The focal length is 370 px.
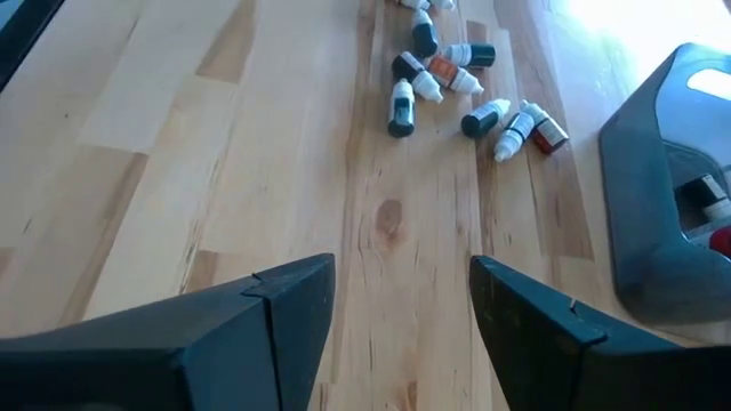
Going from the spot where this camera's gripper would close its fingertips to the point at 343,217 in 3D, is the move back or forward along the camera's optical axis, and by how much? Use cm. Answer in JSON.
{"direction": "forward", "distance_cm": 12.8}

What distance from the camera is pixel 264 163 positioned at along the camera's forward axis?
243 mm

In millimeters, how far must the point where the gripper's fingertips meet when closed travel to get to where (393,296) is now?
118

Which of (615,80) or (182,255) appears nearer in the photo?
(182,255)

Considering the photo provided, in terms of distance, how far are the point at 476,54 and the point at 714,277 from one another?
22.3 cm

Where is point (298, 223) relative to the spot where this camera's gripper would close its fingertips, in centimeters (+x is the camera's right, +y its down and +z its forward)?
(-5.6, -0.8, 12.0)

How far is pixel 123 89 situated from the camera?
245 millimetres

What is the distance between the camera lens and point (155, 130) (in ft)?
0.777

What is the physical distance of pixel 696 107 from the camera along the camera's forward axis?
1.014 feet

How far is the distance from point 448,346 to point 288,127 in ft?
0.580

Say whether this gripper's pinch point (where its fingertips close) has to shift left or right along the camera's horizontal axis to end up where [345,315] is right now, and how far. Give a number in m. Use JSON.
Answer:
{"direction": "left", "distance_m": 0.026}

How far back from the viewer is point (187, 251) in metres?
0.209

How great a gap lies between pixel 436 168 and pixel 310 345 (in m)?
0.208

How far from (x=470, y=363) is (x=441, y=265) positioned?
0.195ft

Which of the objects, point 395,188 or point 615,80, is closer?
point 395,188

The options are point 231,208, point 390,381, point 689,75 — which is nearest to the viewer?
point 390,381

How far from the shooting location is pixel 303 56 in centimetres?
29.0

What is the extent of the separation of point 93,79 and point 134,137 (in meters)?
0.056

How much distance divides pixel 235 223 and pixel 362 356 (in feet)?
0.351

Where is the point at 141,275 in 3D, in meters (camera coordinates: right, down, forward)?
(-0.125, 0.038, 0.198)

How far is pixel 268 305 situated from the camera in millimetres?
64

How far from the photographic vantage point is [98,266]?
196 millimetres

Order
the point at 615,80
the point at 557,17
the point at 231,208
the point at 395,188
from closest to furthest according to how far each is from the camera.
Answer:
the point at 231,208 < the point at 395,188 < the point at 615,80 < the point at 557,17

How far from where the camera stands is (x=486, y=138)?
0.292 metres

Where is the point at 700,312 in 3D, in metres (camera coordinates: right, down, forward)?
(0.192, 0.062, 0.214)

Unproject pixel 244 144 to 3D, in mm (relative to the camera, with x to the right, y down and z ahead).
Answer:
(-85, -41, 246)

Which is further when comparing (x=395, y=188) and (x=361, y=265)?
(x=395, y=188)
